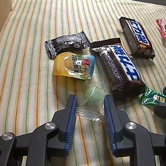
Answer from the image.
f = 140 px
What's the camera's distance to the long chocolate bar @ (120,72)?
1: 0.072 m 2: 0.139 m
2
